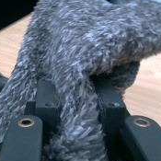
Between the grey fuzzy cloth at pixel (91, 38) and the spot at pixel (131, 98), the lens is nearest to the grey fuzzy cloth at pixel (91, 38).
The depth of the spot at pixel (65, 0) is 12.5 cm.
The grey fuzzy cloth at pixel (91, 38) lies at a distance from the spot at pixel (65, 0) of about 5.1 cm.
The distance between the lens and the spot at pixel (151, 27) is 9.3 cm.
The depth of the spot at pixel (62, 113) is 7.8 cm.
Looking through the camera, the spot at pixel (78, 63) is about 8.3 cm away.
